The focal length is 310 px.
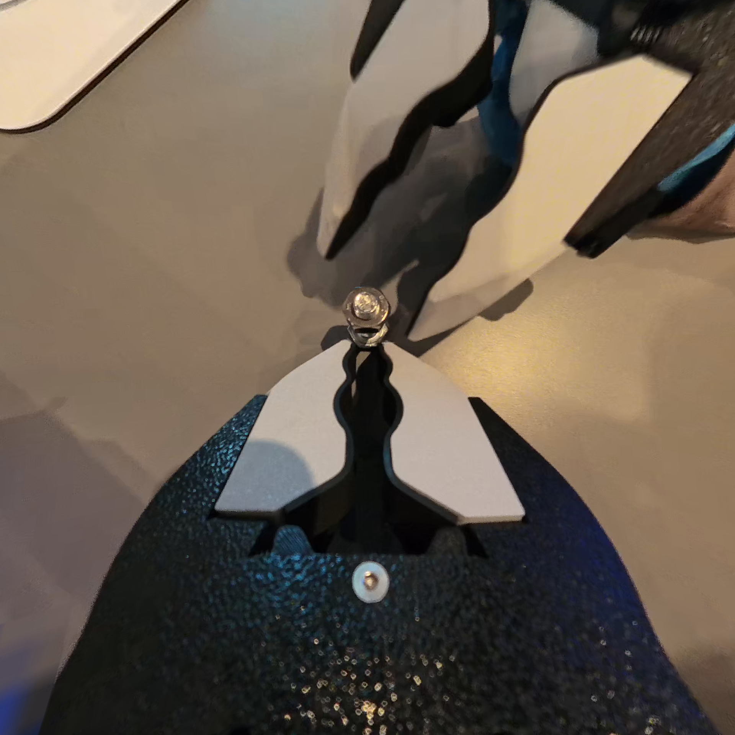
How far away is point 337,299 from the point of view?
0.153 m

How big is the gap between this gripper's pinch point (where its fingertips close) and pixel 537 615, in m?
0.111

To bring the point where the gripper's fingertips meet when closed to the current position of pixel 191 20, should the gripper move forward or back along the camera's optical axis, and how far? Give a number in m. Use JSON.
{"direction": "forward", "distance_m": 0.044}

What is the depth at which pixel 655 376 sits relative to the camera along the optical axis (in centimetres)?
14.5

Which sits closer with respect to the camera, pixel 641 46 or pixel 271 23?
pixel 641 46

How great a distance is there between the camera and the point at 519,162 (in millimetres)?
87

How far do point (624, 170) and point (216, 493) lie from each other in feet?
0.417

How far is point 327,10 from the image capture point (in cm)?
18.9

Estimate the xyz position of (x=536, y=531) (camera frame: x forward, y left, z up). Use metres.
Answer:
(0.061, -0.033, -0.032)

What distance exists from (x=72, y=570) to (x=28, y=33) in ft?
0.973

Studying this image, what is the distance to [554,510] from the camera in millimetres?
65

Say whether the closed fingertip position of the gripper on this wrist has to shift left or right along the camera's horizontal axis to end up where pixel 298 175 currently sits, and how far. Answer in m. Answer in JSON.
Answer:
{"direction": "left", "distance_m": 0.037}

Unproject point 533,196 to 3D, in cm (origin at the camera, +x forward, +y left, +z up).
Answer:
(8.8, -4.7, 4.9)

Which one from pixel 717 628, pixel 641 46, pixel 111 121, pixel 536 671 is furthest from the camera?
pixel 111 121

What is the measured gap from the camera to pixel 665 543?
130 mm

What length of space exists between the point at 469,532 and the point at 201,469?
6.1 centimetres

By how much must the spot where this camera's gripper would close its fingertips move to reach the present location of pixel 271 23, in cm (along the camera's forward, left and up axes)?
(4.4, 5.8, 20.0)

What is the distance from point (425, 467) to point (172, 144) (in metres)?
0.215

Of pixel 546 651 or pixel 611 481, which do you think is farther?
pixel 611 481

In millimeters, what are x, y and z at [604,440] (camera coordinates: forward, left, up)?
(139, -107, -33)

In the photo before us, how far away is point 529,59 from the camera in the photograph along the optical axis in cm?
9.6

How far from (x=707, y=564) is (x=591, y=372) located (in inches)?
3.52

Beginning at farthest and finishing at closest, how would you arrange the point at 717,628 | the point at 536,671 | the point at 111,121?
the point at 111,121 → the point at 717,628 → the point at 536,671

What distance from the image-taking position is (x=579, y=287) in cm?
15.4

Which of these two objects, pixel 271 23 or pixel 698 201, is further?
pixel 271 23

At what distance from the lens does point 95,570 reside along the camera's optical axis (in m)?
0.130

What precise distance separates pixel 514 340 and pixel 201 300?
0.508ft
